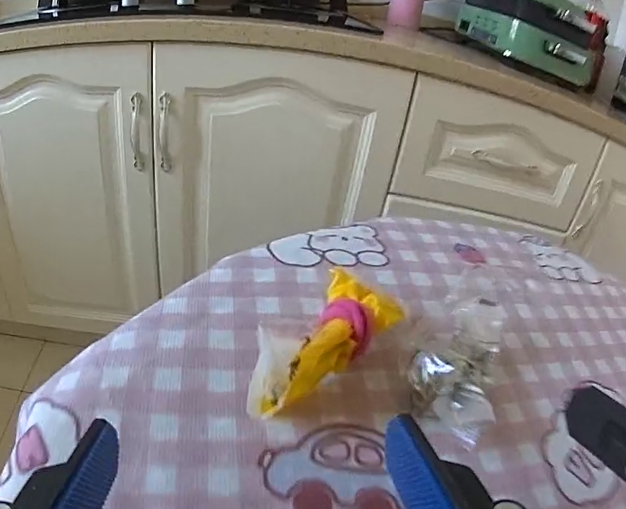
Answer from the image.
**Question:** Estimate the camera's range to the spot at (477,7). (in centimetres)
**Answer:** 84.9 centimetres

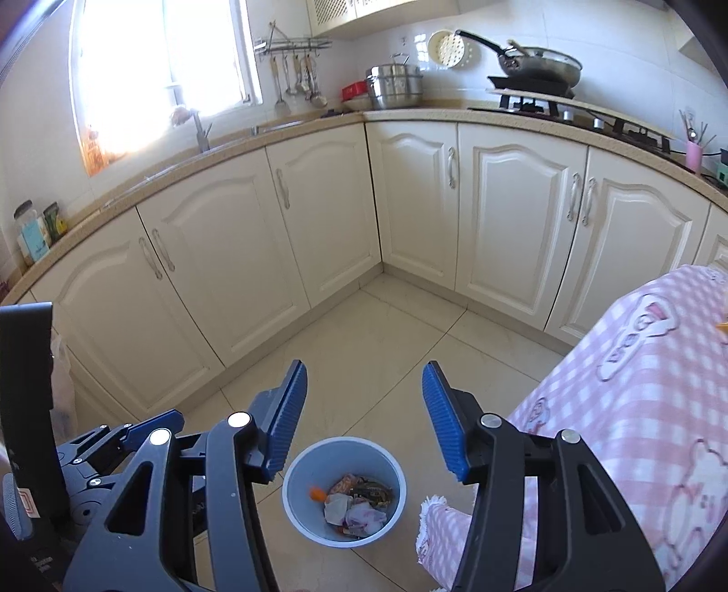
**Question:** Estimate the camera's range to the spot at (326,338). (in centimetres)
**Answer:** 111.9 centimetres

